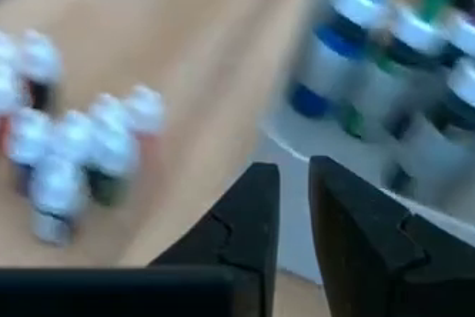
**Question:** To tow the small white-capped bottle at (29,133) toward the nearer side edge of the picture, do you pull it right?
**Answer:** No

**Question:** To make the centring error on the small white-capped bottle at (29,133) worse, should the camera be rotated left or right?
**Answer:** Right

**Question:** Could the gripper sweep through the whole right half of the photo and hit the white cap at (42,64)?
**Answer:** No

**Question:** From the camera's own point of view, is the white cap at (42,64) toward its right or left?
**Answer:** Left

